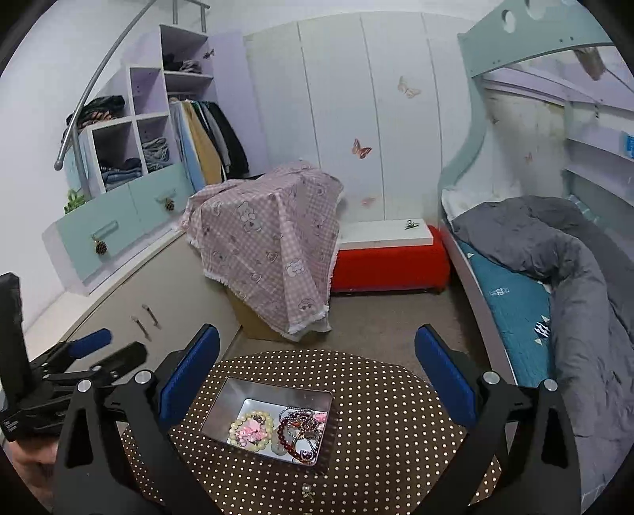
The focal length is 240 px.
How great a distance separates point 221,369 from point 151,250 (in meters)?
0.694

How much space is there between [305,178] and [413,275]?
0.822m

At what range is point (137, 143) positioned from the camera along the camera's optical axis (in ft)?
2.488

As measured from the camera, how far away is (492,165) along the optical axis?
1.203m

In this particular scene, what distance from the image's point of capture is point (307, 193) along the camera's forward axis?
1151mm

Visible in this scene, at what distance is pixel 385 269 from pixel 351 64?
1.267 metres

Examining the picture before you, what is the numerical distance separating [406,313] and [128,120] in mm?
1735

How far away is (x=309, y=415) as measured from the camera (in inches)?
10.72

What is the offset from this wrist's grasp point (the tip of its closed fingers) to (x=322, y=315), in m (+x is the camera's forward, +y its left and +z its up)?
(0.895, -0.026, -0.205)

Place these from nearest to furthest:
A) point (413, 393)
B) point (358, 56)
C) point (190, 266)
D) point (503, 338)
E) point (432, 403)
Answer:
point (432, 403)
point (413, 393)
point (503, 338)
point (190, 266)
point (358, 56)

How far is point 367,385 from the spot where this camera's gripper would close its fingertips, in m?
0.237

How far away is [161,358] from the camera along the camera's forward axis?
2.524ft

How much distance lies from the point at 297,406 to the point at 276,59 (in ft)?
5.618

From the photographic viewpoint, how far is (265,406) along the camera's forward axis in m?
0.297

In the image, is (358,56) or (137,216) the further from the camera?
(358,56)

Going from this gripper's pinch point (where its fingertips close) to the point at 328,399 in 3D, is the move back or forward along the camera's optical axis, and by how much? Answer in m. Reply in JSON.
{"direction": "forward", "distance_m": 0.122}

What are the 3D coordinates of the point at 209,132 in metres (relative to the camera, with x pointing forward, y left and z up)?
(1.121, 0.585, 0.686)

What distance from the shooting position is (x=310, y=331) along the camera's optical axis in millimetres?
1352

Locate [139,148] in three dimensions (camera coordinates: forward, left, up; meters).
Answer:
(0.773, 0.764, 0.475)

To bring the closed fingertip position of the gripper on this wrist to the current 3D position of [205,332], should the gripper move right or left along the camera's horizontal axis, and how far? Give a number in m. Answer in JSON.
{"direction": "left", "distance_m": 0.051}

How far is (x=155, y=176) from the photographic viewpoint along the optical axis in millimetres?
877

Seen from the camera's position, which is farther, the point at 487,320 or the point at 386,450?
the point at 487,320

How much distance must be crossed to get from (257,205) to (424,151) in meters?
1.074

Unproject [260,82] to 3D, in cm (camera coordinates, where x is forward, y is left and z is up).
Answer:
(125.5, 35.8, 113.1)

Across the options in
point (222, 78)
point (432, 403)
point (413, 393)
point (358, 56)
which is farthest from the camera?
point (222, 78)

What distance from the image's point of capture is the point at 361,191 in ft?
5.009

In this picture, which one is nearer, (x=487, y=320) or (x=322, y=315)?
(x=487, y=320)
